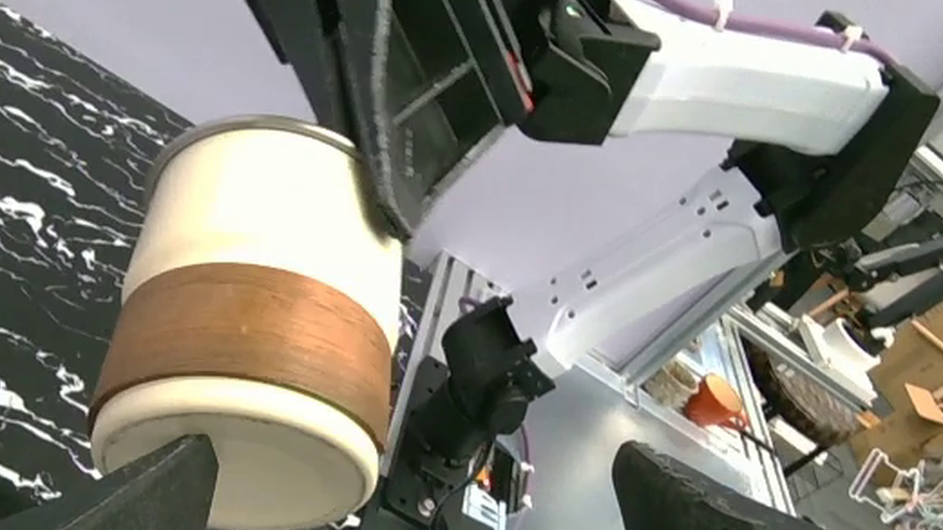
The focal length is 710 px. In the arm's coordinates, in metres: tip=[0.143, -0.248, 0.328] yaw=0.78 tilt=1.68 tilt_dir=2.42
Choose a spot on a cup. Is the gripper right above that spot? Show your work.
Cup: pixel (248, 353)
Where the gripper would land: below the picture
Gap right in the picture ≈ -0.040 m
Gap up in the picture ≈ 0.011 m
Picture right, in the arm's axes = (cos(yaw), sin(yaw)) = (cos(0.78), sin(0.78)) = (0.711, 0.703)
Picture up, in the arm's axes = (-sin(yaw), cos(yaw)) = (-0.703, 0.711)
Move = gap right × picture right + gap up × picture up = -0.040 × (0.711, 0.703) + 0.011 × (-0.703, 0.711) = (-0.036, -0.020) m
Target = tip + move = (0.143, -0.248) + (-0.036, -0.020) = (0.107, -0.268) m
Length of the move = √((-0.036)² + (-0.020)²) = 0.041 m
Lined up (within 0.02 m)? 0.041 ≥ 0.02, so no
